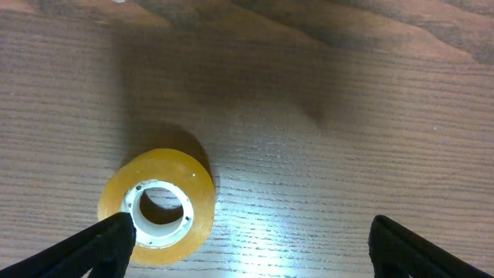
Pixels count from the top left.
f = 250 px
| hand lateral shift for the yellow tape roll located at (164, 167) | left: 1.5 inches |
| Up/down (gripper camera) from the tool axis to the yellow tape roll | up |
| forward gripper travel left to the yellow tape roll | 1.0 inches |
